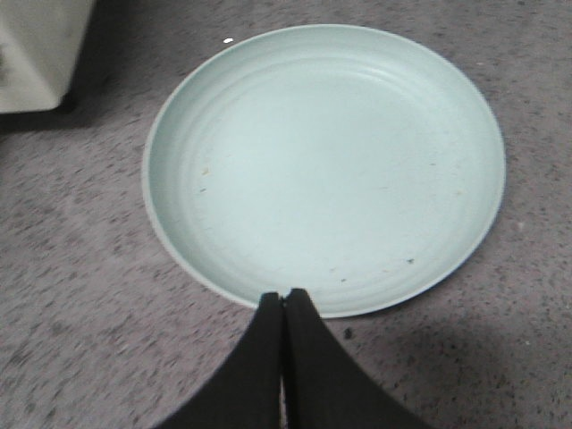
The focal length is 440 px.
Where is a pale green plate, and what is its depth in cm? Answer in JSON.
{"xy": [324, 160], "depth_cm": 27.8}
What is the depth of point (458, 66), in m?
0.314
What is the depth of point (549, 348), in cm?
21.8
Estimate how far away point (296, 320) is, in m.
0.095
